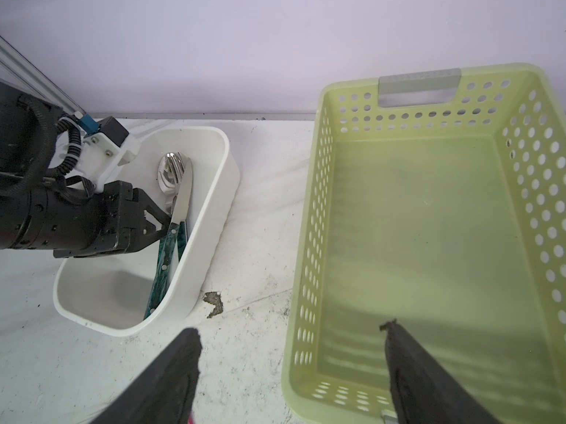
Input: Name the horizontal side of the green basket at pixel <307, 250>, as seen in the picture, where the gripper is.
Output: left
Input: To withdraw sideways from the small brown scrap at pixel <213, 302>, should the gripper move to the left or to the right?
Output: right
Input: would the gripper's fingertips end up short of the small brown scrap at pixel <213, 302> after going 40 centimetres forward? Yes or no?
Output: no
